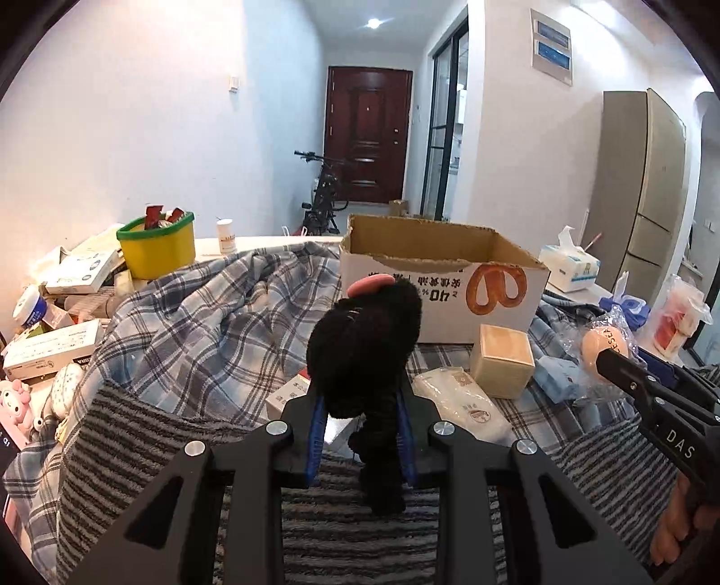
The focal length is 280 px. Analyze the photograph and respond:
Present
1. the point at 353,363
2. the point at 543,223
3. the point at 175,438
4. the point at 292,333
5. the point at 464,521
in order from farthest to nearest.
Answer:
the point at 543,223 > the point at 292,333 > the point at 175,438 > the point at 353,363 > the point at 464,521

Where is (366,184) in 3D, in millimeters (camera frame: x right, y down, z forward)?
(105, -1763, 3831)

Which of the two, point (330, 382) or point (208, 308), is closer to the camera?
point (330, 382)

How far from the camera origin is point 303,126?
2279 mm

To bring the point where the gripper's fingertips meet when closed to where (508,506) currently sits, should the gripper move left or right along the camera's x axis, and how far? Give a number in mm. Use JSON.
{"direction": "right", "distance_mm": 41}

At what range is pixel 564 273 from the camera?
1.361ft

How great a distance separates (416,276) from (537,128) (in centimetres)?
165.7

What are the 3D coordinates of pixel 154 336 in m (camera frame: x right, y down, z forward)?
(-0.198, 0.032, 0.212)

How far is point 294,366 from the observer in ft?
0.742

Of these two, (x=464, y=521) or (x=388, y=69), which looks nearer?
(x=464, y=521)

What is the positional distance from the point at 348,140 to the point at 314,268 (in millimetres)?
3855

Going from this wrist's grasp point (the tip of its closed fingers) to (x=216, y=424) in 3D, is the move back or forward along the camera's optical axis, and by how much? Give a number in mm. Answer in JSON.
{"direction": "forward", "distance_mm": 24}

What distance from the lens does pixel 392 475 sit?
93 mm

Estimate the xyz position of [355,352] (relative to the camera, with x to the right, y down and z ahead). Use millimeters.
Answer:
(-2, 16, 91)

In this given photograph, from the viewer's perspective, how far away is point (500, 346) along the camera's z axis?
216 mm

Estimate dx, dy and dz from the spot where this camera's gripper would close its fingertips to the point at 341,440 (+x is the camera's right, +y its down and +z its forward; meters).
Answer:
(-0.012, 0.053, 0.031)

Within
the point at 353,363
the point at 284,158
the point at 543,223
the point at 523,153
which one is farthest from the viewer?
the point at 284,158

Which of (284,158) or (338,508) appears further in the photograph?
(284,158)

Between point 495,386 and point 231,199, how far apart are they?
1363 mm

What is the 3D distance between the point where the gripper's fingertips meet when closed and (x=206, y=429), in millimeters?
101

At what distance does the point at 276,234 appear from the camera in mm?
1991

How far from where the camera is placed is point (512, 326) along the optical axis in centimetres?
26.6

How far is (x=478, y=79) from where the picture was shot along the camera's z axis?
1.071m

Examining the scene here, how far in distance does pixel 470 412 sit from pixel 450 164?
8.303ft

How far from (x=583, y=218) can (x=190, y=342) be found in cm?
214.8

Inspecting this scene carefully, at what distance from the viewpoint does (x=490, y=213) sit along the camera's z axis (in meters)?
1.436

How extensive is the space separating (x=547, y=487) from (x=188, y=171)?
1.142 m
